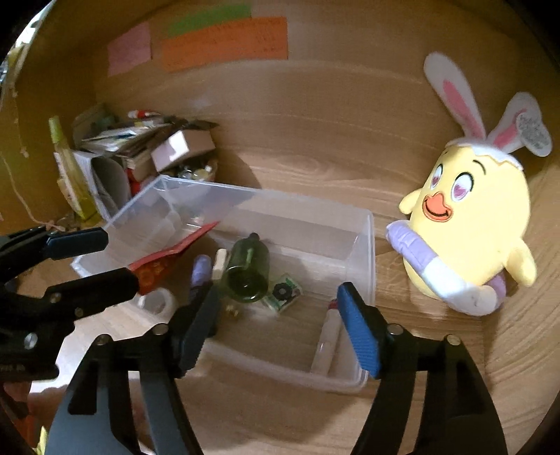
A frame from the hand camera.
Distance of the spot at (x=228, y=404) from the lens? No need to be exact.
0.14 m
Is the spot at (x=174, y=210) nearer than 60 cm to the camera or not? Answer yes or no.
yes
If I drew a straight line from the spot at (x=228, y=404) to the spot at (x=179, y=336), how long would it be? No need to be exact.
0.13 m
